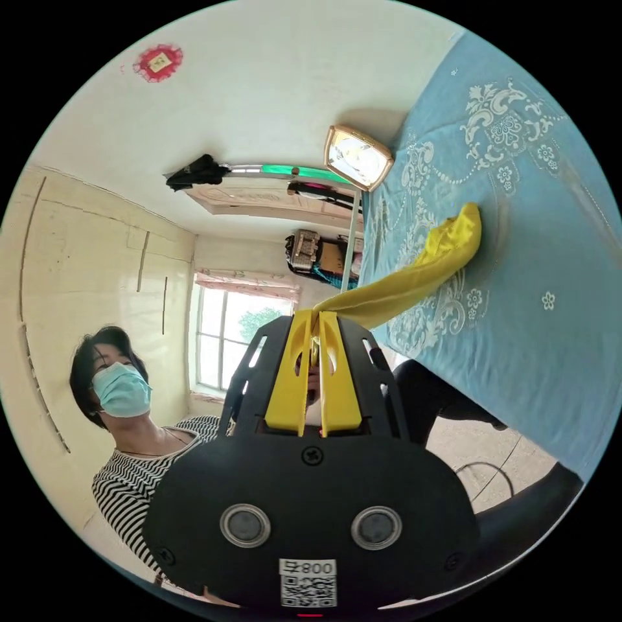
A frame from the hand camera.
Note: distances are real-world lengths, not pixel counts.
Query: how far is it pixel column 357, row 164 to pixel column 438, row 213
Result: 812 millimetres
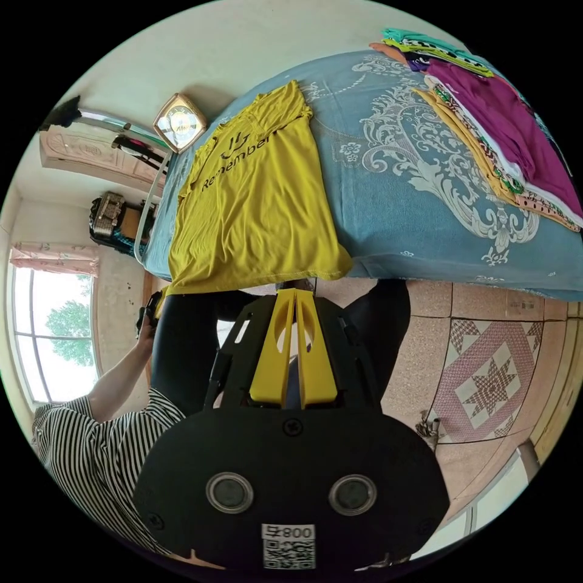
Query: how far is it pixel column 228, row 164 to pixel column 292, row 169
Result: 327 millimetres
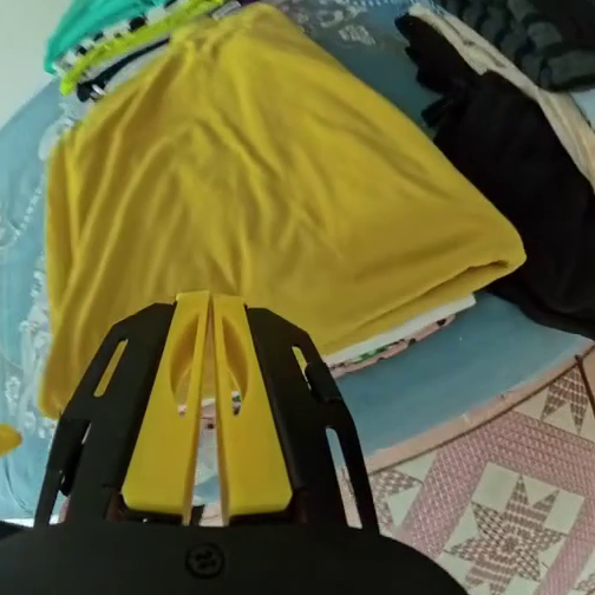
Query: how far is it pixel column 71, row 305 to pixel column 483, row 464
Result: 976 millimetres
